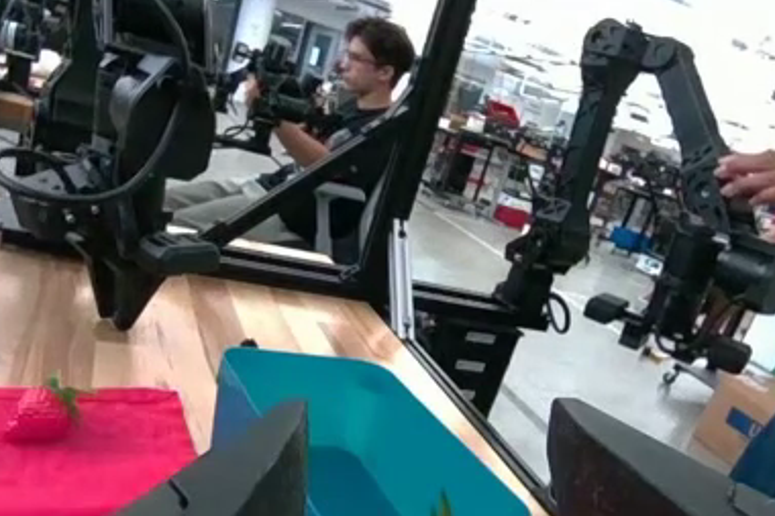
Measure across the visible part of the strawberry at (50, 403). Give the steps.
Physical size ~ 3.6 cm
Opposite edges: (33, 440), (60, 383)
Size in the image = sqrt((60 - 33)**2 + (440 - 383)**2) = 63 px
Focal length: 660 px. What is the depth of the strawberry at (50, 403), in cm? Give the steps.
Distance from the camera = focal length * physical size / size in the image = 660 * 3.6 / 63 = 37.7 cm
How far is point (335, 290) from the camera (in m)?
0.828
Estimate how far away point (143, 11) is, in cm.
45.6
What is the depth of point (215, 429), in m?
0.414
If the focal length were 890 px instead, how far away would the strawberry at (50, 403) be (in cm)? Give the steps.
Distance from the camera = focal length * physical size / size in the image = 890 * 3.6 / 63 = 50.9 cm
